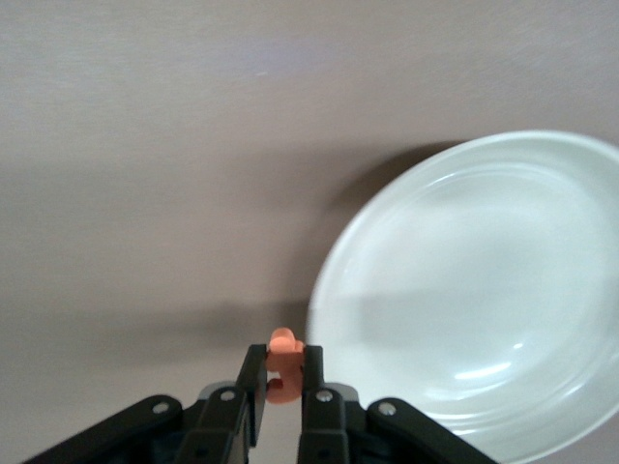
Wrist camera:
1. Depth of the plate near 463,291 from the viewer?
It's roughly 208 millimetres from the lens.
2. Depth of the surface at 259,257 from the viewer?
Somewhere near 199 millimetres.
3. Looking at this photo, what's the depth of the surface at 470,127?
Depth: 186 millimetres.
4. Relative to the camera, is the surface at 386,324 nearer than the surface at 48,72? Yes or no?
No.
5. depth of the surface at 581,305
Approximately 215 millimetres.
